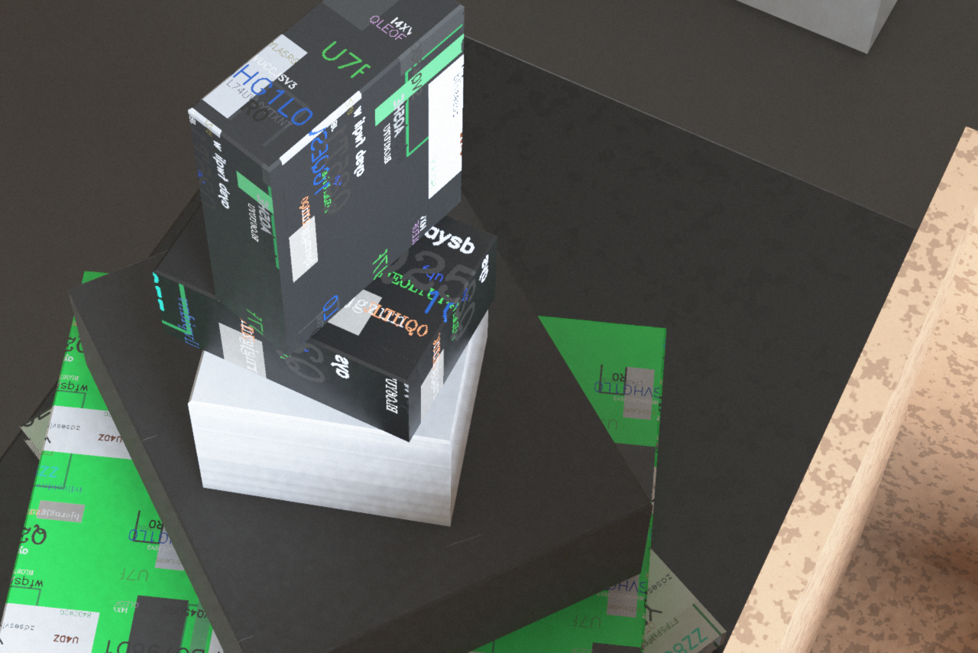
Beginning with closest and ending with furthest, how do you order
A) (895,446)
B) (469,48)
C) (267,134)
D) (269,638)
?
(267,134) < (269,638) < (895,446) < (469,48)

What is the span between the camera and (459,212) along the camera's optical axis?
2.473 feet

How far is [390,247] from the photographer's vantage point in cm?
63.0

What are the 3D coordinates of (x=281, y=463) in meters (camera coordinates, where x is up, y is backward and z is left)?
(-0.041, -0.674, 0.062)

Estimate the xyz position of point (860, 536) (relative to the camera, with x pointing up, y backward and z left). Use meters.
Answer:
(-0.073, -0.788, -0.130)

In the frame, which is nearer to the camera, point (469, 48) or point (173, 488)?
point (173, 488)

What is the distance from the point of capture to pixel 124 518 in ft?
2.447

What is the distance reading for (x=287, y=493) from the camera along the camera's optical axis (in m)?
0.690

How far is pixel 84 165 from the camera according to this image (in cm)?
199.3

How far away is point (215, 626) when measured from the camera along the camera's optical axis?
71.3cm

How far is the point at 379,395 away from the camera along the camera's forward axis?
63.1 centimetres

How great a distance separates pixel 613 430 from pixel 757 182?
153 mm

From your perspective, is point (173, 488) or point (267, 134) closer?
point (267, 134)

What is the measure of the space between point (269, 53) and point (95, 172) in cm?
145.5

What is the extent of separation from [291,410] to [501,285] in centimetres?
11.3

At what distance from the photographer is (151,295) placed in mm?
734

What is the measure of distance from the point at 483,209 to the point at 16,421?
106.9 centimetres

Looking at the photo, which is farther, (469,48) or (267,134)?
(469,48)

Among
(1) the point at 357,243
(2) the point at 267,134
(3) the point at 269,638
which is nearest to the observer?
(2) the point at 267,134

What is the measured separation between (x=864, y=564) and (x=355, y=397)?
0.232 meters

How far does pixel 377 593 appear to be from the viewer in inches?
26.75

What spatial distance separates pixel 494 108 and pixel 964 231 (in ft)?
1.066

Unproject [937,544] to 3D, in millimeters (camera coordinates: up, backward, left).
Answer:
(-74, -772, -153)
